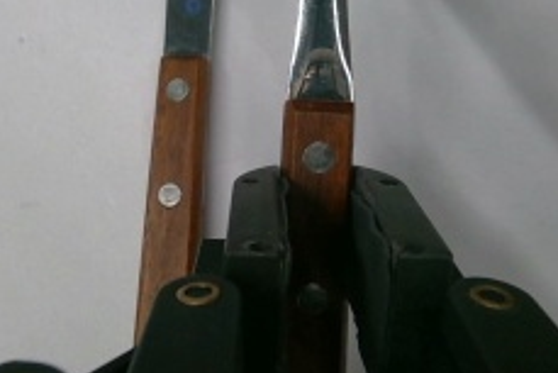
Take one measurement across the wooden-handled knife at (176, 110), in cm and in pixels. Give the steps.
True size: about 1.3 cm
Endpoints: (156, 109), (207, 114)
Size in the image = sqrt((207 - 156)^2 + (114 - 109)^2) = 51 px
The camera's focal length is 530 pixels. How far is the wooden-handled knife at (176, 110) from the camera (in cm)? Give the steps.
Depth = focal length * true size / size in the image = 530 * 1.3 / 51 = 13.5 cm
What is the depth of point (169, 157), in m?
0.132
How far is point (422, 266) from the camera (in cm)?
6.8
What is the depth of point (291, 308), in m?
0.085
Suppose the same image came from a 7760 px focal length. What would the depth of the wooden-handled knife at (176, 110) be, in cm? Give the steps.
Depth = focal length * true size / size in the image = 7760 * 1.3 / 51 = 197.8 cm
